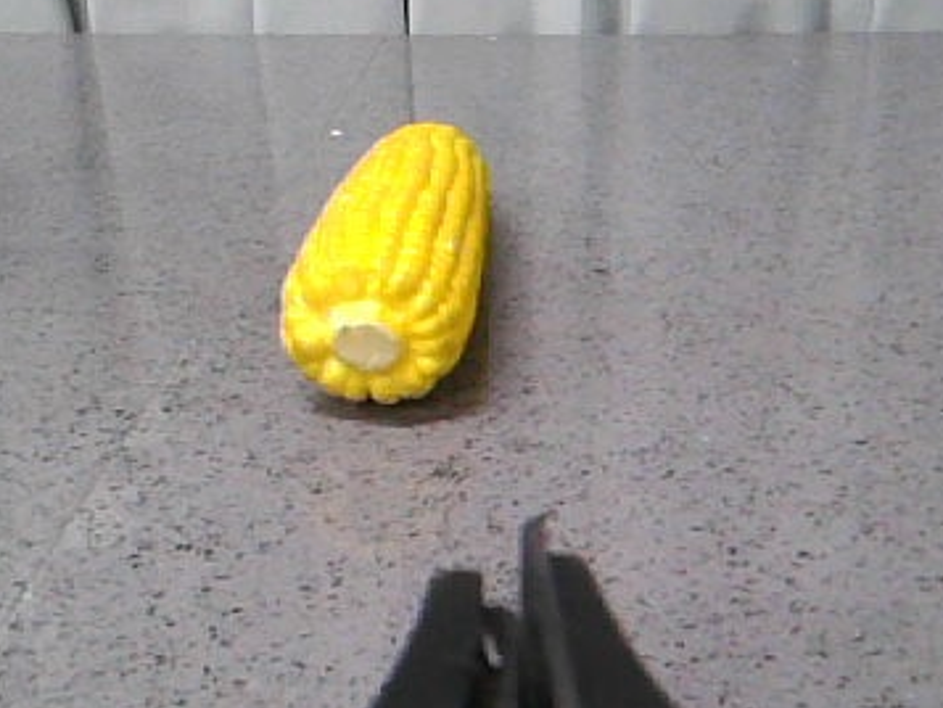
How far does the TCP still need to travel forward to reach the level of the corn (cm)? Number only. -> 21.4
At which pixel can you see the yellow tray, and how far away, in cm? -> Not in frame.
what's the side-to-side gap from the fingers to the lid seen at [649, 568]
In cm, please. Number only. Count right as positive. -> Lid not found.
